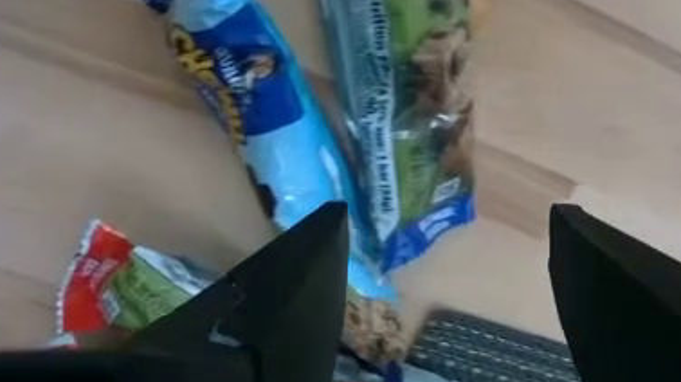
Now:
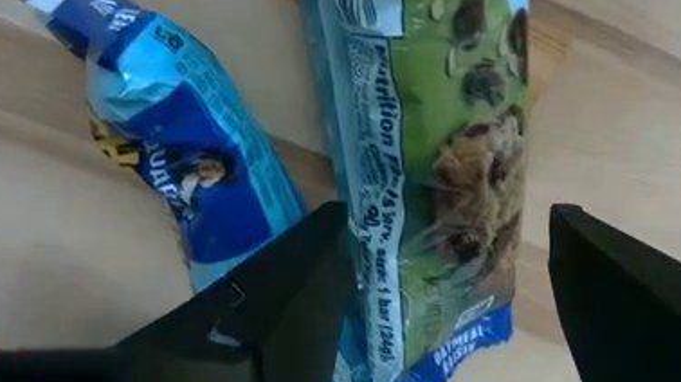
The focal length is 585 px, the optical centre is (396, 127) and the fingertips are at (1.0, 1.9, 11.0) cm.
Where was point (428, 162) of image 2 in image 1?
[408, 56]
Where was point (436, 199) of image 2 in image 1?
[415, 87]
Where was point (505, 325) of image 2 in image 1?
[469, 209]
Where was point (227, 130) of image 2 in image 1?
[275, 37]
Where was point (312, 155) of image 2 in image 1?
[320, 77]
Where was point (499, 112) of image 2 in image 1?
[452, 23]
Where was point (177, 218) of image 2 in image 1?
[237, 107]
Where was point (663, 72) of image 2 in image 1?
[562, 6]
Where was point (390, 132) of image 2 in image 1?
[382, 39]
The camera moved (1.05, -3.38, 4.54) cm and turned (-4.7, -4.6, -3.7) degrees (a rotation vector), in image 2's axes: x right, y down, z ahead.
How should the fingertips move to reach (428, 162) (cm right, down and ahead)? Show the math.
Match in image 1: (408, 56)
Lens distortion: small
Without the rotation = (408, 56) rotated by (4.7, 4.6, 3.7) degrees = (462, 9)
Shift in y = 9 - 162 = -153 px
Pixels from centre = 9 - 127 = -118 px
Depth = (focal length * move down - pixels from centre * move ahead) / shift = (585 * (-3.38) - (-118) * 4.54) / (-153) = (-1977.3 - (-535.72)) / (-153) = -1441.58 / (-153) = 9.4 cm
Right of the camera = (x - centre x) * depth / focal length = (428 - 396) * 9.4 / 585 = 0.5 cm
Down from the camera = (y - centre y) * depth / focal length = (162 - 127) * 9.4 / 585 = 0.6 cm
From the fingertips = (right, down, depth) - fingertips = (0.5, 0.6, 9.4) - (1.0, 1.9, 11.0) = (-0.5, -1.3, -1.6) cm
Between the fingers? maybe
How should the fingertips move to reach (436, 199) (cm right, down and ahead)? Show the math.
Match in image 1: (415, 87)
Lens distortion: small
Without the rotation = (415, 87) rotated by (4.7, 4.6, 3.7) degrees = (467, 41)
Shift in y = 41 - 199 = -158 px
Pixels from centre = 41 - 127 = -86 px
Depth = (focal length * move down - pixels from centre * move ahead) / shift = (585 * (-3.38) - (-86) * 4.54) / (-158) = (-1977.3 - (-390.44)) / (-158) = -1586.86 / (-158) = 10.0 cm
Right of the camera = (x - centre x) * depth / focal length = (436 - 396) * 10.0 / 585 = 0.7 cm
Down from the camera = (y - centre y) * depth / focal length = (199 - 127) * 10.0 / 585 = 1.2 cm
From the fingertips = (right, down, depth) - fingertips = (0.7, 1.2, 10.0) - (1.0, 1.9, 11.0) = (-0.3, -0.7, -1.0) cm
Between the fingers? yes
